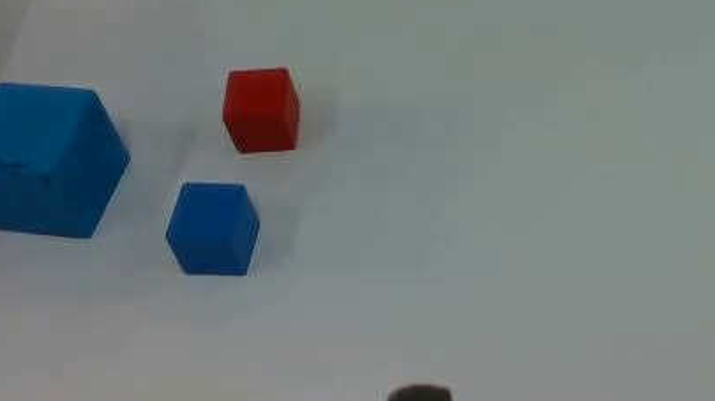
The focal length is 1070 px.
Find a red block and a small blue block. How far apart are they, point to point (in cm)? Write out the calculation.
Red block: pixel (260, 105), depth ≈ 50.7 cm
Small blue block: pixel (212, 228), depth ≈ 46.2 cm
Offset across the image ≈ 5.7 cm
Depth offset = 50.7 − 46.2 = 4.5 cm
Total distance = √(offset across the image² + depth offset²) = √(5.7² + 4.5²) = 7.3 cm
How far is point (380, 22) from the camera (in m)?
0.580
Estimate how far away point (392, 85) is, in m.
0.548
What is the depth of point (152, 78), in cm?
56.2
